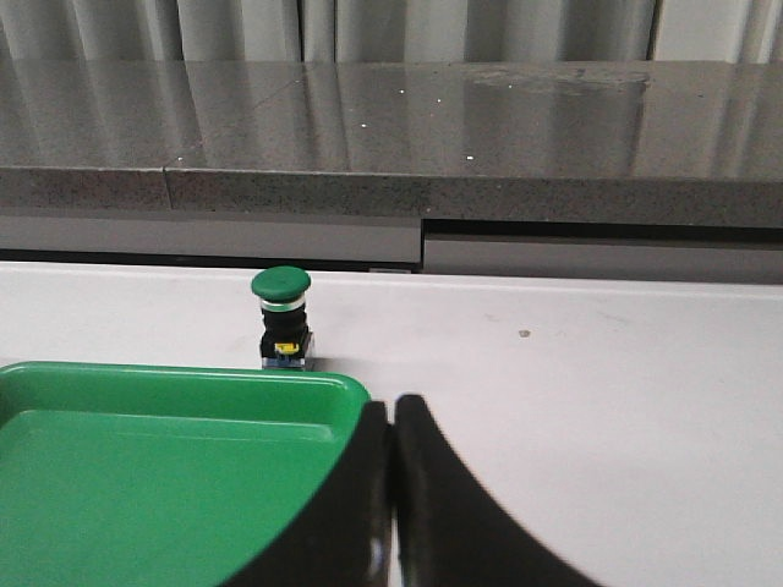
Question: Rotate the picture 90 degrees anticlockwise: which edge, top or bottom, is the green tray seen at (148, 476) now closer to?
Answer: bottom

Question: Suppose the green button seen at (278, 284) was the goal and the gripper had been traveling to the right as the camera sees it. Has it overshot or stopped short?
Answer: overshot

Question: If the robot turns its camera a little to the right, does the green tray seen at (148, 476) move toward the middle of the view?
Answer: no

